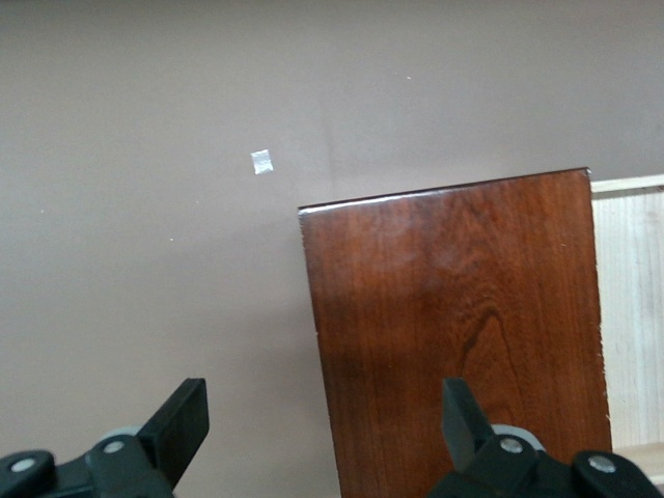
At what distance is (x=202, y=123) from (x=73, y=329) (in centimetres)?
34.9

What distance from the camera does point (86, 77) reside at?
0.543 m

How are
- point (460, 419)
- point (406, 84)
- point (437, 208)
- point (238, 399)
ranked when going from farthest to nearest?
point (238, 399) → point (406, 84) → point (437, 208) → point (460, 419)

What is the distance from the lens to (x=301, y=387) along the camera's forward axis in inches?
22.92

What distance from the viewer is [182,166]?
1.819ft

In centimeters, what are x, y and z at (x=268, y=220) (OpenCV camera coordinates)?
(-9.3, -4.6, 56.1)

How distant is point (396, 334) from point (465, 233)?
0.352 ft

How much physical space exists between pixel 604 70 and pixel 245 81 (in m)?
0.488

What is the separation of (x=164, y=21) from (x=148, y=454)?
0.589 meters

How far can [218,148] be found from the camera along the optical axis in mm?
552

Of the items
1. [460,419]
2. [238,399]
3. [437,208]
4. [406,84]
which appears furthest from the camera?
[238,399]

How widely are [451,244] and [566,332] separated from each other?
0.434 feet

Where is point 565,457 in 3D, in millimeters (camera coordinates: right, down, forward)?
(214, 188, 369)

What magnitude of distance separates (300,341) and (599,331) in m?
0.365

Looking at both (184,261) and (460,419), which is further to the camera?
(184,261)

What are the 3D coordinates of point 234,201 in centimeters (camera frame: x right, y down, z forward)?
(-13.9, -7.2, 55.9)

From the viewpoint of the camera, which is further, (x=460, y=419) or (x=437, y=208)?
(x=437, y=208)

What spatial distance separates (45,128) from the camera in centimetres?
54.9

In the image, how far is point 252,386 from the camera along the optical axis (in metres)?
0.582

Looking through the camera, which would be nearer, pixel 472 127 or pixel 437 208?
pixel 437 208

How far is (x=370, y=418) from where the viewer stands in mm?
365

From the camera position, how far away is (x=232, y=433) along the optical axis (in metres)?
0.588

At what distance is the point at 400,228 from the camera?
35.2 cm
